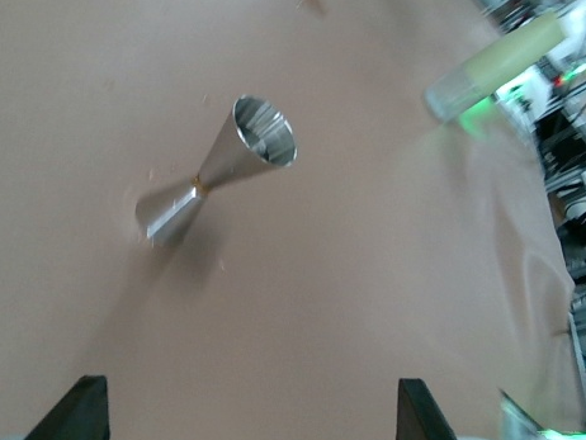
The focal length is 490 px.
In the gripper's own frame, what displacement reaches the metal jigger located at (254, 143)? 0.9 cm to the left; 8.4 cm up; 13.6 cm forward
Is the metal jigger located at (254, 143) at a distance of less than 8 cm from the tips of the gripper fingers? nope
